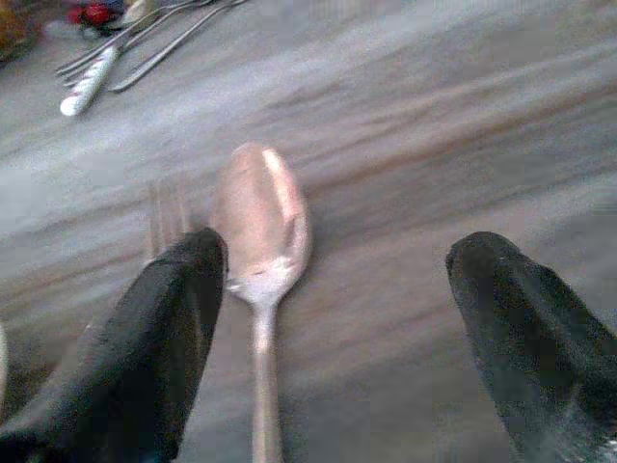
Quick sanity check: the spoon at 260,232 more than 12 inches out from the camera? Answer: No
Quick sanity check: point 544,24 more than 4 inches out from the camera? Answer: Yes
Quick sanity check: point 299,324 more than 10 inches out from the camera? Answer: No
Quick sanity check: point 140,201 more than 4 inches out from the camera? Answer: Yes
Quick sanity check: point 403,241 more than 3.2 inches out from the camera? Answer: Yes
